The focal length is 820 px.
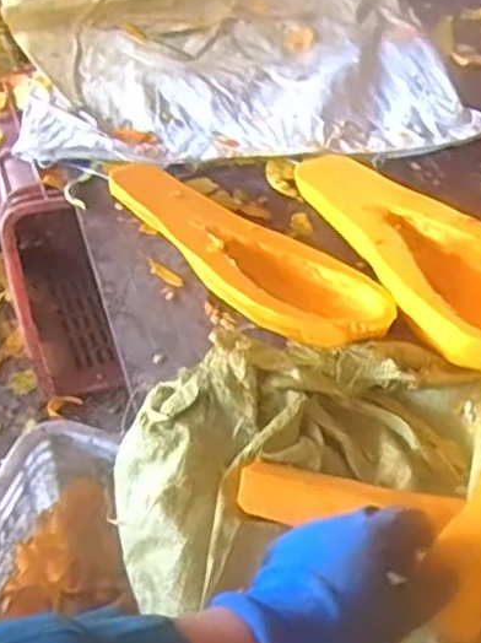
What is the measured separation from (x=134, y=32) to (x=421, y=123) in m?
0.428

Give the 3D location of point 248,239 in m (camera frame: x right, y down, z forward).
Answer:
(0.008, -0.079, 0.801)

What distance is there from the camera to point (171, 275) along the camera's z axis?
2.709 feet

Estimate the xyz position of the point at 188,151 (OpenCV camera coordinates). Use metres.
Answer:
(-0.061, -0.198, 0.964)

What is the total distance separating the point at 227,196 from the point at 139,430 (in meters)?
0.338

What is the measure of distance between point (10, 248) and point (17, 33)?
0.367 metres

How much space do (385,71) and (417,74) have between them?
4.3cm

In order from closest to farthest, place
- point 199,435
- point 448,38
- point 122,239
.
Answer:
point 199,435
point 122,239
point 448,38

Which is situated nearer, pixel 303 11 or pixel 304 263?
pixel 304 263

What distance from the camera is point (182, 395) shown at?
66.7 cm

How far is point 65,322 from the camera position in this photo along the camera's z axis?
1275 mm

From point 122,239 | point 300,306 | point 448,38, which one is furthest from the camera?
point 448,38

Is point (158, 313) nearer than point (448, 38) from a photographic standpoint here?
Yes

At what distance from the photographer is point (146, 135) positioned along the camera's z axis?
38.82 inches

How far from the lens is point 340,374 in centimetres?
69.4

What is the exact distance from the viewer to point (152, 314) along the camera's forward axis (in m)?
0.791

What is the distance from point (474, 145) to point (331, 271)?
1.132 ft

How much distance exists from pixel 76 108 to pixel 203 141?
0.565 ft

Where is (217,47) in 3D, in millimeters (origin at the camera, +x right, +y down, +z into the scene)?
(-32, -377, 1140)

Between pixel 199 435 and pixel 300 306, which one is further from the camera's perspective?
pixel 300 306

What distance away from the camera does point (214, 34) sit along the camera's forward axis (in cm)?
116.4

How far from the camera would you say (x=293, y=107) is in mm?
1022

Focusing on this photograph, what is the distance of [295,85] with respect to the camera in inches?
41.62
